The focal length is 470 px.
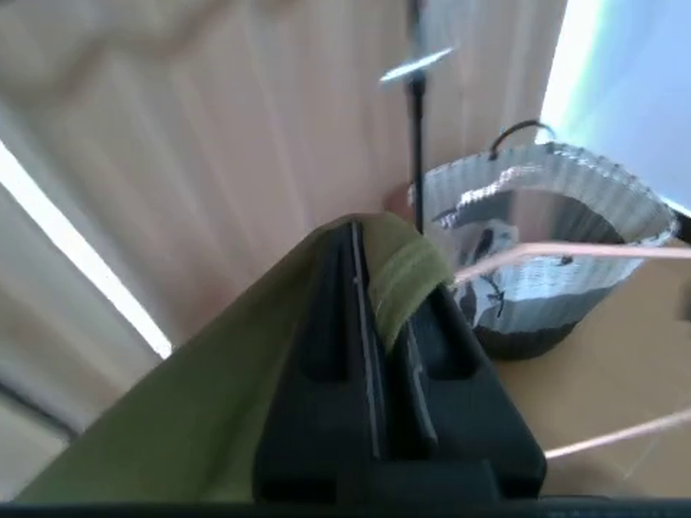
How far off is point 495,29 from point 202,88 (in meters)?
0.765

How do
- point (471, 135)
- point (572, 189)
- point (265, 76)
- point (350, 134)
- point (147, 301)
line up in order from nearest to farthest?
point (265, 76) → point (147, 301) → point (350, 134) → point (572, 189) → point (471, 135)

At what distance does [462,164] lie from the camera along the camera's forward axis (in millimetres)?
1122

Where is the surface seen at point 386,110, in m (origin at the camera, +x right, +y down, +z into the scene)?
(0.090, -0.333, 1.059)

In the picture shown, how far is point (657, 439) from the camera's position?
44.69 inches

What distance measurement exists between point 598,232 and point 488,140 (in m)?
0.436

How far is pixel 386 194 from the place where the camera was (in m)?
1.244

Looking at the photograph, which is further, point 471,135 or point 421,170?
point 471,135

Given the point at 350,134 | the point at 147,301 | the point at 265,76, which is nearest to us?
the point at 265,76

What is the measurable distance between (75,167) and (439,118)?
84.6 cm

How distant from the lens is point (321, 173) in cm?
104.0

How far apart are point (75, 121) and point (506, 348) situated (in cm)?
104.3

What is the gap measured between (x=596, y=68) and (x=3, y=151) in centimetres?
153.2

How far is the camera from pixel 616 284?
103.3 centimetres

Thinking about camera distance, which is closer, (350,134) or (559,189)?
(350,134)

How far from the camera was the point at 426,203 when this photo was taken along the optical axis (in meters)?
1.174

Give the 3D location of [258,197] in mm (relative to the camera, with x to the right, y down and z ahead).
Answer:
(-172, -121, 929)

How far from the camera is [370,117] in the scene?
1.037 m

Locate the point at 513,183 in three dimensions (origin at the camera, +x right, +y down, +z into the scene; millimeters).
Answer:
(418, -191, 1200)

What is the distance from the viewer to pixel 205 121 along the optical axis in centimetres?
78.3

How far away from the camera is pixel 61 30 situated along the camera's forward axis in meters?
0.559

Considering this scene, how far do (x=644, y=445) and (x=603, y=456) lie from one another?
0.104m

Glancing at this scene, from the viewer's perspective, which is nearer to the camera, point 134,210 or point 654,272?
point 134,210
